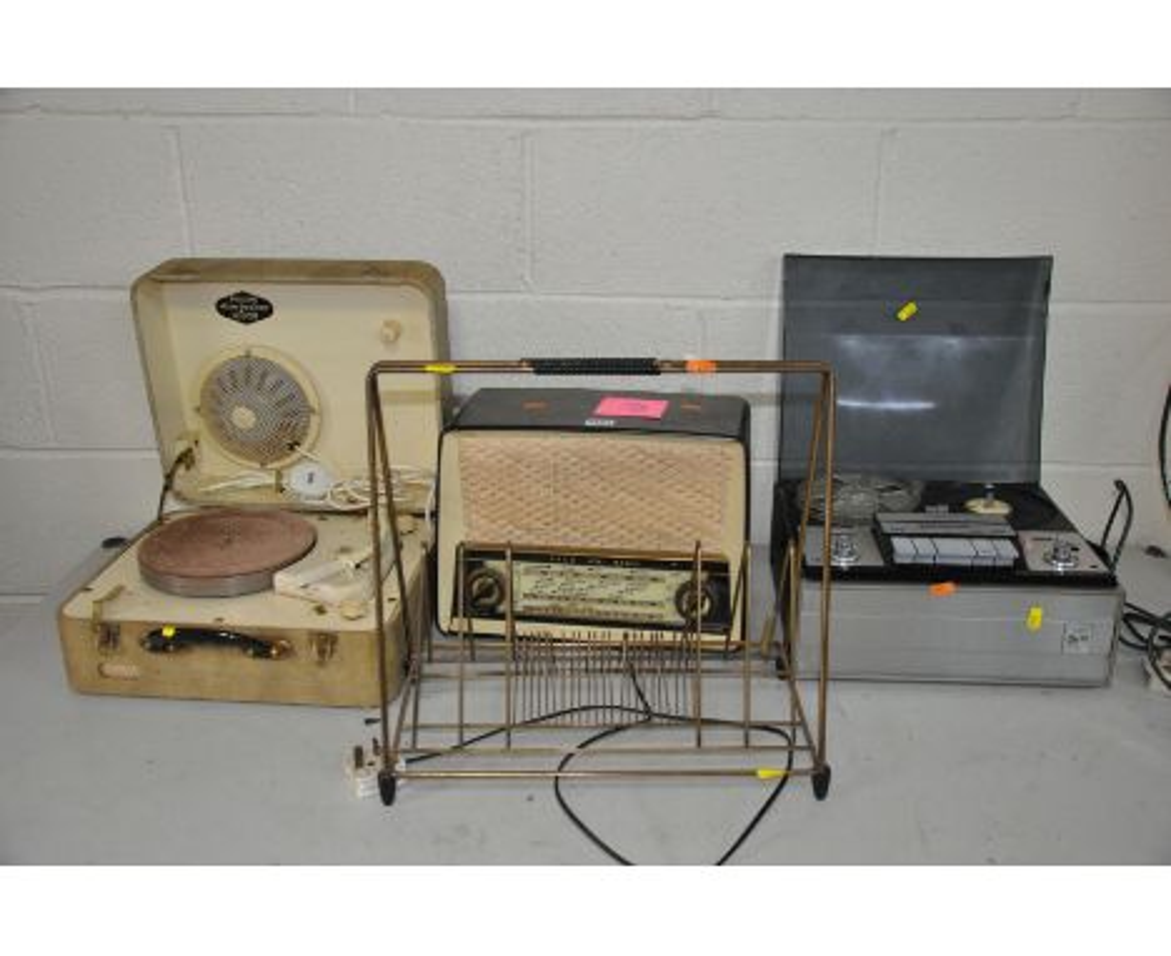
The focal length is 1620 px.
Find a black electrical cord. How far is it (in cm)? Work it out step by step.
Pixel: (621, 729)
Opposite edges: (406, 759), (786, 779)
Size in the image = √((786 - 406)² + (779 - 759)²) = 381 px
Actual size ≈ 40.7 cm
Distance = focal length × actual size / size in the image = 1620 × 40.7 / 381 = 173.1 cm
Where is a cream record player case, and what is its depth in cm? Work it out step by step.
Pixel: (273, 451)
Opposite edges: (213, 696), (329, 261)
Size in the image = √((329 - 213)² + (696 - 261)²) = 450 px
Actual size ≈ 54.2 cm
Distance = focal length × actual size / size in the image = 1620 × 54.2 / 450 = 195.1 cm
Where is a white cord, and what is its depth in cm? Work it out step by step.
Pixel: (346, 486)
Opposite edges: (201, 486), (434, 489)
Size in the image = √((434 - 201)² + (489 - 486)²) = 233 px
Actual size ≈ 28.3 cm
Distance = focal length × actual size / size in the image = 1620 × 28.3 / 233 = 196.8 cm
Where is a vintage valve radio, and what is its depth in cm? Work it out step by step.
Pixel: (594, 514)
Opposite edges: (439, 519), (746, 509)
Size in the image = √((746 - 439)² + (519 - 509)²) = 307 px
Actual size ≈ 33.9 cm
Distance = focal length × actual size / size in the image = 1620 × 33.9 / 307 = 178.9 cm
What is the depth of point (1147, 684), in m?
1.793
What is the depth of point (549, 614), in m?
1.815
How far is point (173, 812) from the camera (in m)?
1.614
